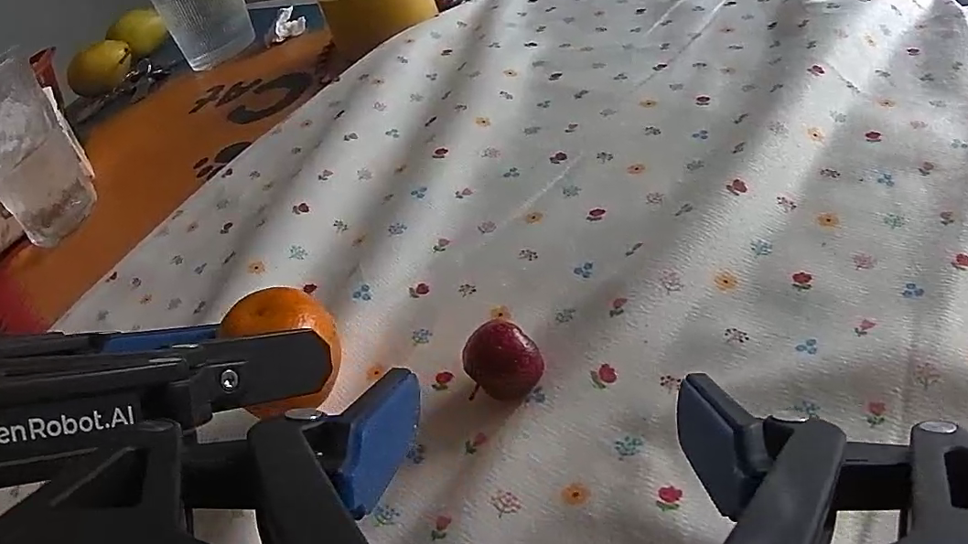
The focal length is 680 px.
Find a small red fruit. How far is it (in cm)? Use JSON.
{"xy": [500, 360], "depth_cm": 19.9}
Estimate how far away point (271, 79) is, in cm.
49.2
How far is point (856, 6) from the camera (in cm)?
33.3
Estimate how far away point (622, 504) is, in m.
0.171
